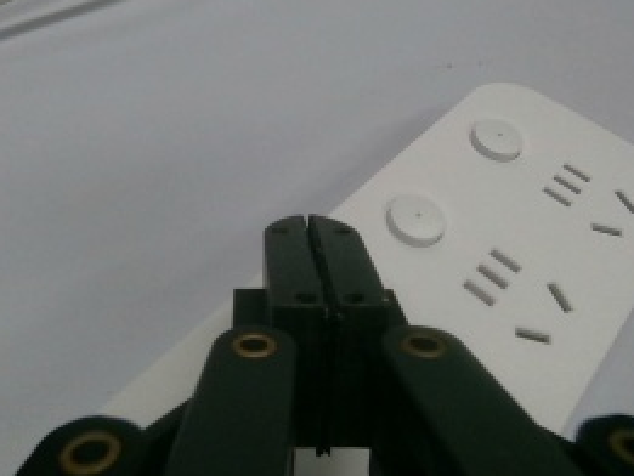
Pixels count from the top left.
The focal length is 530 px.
**Question:** I need to know: is the point at <30, 54> nearer the camera than the point at <496, 108> is?
**Answer:** nope

**Question:** Can the camera see the power strip right now?
**Answer:** yep

**Question:** distance from the point at <6, 8> to the point at <202, 387>, in inches? A rough figure will do. Tell me briefly.
**Answer:** Best guess: 9 inches.

